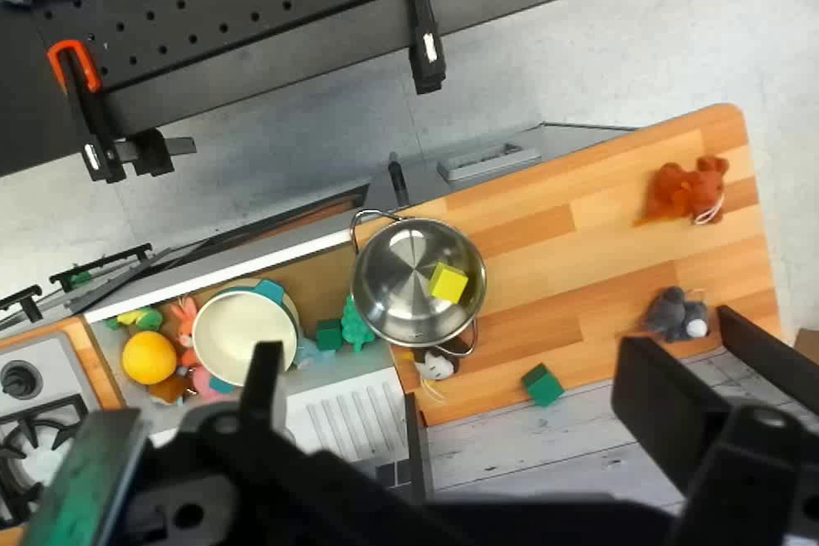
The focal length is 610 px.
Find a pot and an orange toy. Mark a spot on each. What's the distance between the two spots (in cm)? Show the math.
Pot: at (401, 290), depth ≈ 66.2 cm
Orange toy: at (688, 191), depth ≈ 61.0 cm
Difference across the image ≈ 29.9 cm
Depth difference = 66.2 - 61.0 = 5.2 cm
Distance = √(difference across the image² + depth difference²) = √(29.9² + 5.2²) = 30.3 cm
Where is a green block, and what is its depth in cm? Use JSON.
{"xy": [542, 385], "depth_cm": 68.6}
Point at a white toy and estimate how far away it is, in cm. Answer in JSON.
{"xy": [434, 364], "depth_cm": 67.1}
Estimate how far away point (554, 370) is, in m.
0.70
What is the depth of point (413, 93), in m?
1.19
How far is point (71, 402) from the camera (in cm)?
71.1
